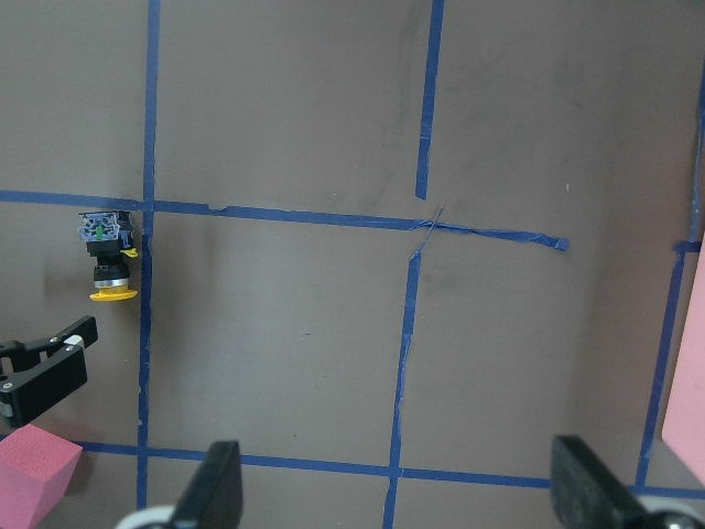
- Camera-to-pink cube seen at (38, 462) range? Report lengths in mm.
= 452
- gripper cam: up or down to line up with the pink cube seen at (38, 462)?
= down
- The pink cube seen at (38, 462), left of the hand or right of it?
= left
